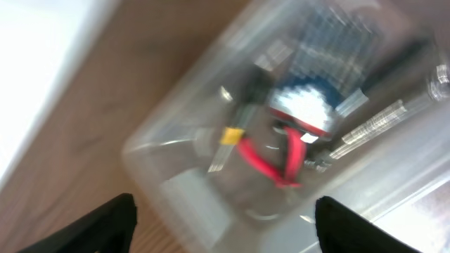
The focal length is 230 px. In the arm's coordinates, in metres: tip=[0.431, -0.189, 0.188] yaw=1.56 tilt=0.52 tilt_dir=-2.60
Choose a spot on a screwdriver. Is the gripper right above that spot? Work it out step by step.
Screwdriver: at (256, 88)
Going straight down, the gripper lands at: (270, 151)
Error right in the image ≈ -0.018 m
Error up in the image ≈ 0.078 m
Image right, in the arm's axes = (cos(yaw), sin(yaw)) = (cos(1.56), sin(1.56)) = (0.011, 1.000)
Image up, in the arm's axes = (-sin(yaw), cos(yaw)) = (-1.000, 0.011)
Move = error right × image right + error up × image up = -0.018 × (0.011, 1.000) + 0.078 × (-1.000, 0.011) = (-0.078, -0.017) m
Target = tip + move = (0.431, -0.189) + (-0.078, -0.017) = (0.353, -0.206) m
Distance to move = √((-0.078)² + (-0.017)²) = 0.080 m
Lined up (within 0.02 m)? 0.080 ≥ 0.02, so no
